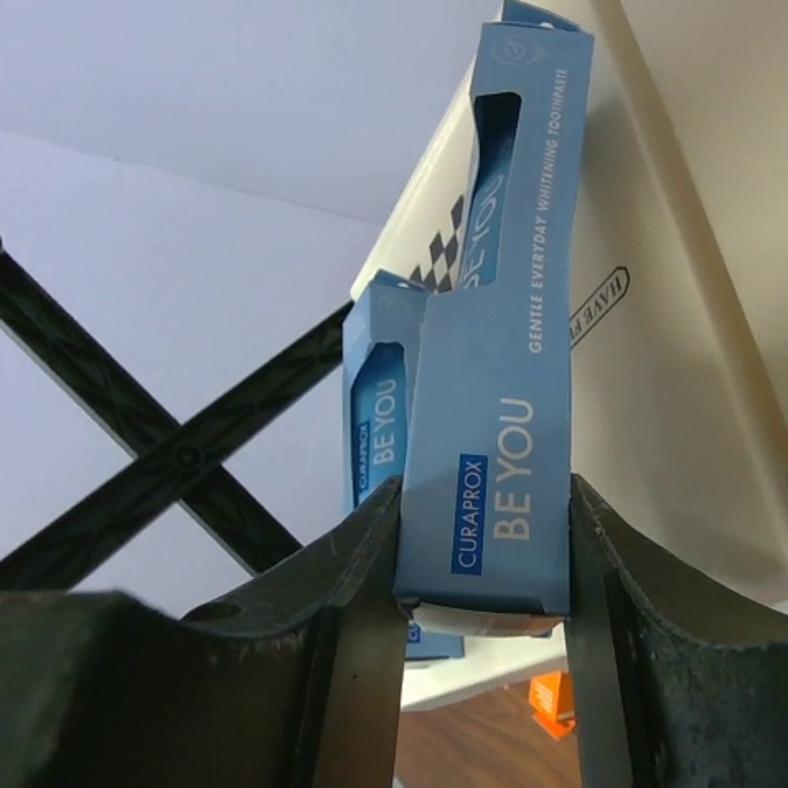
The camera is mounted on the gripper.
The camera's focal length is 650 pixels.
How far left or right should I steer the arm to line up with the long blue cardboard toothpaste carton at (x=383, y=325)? Left 46 mm
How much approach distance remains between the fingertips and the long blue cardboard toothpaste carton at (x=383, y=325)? About 122 mm
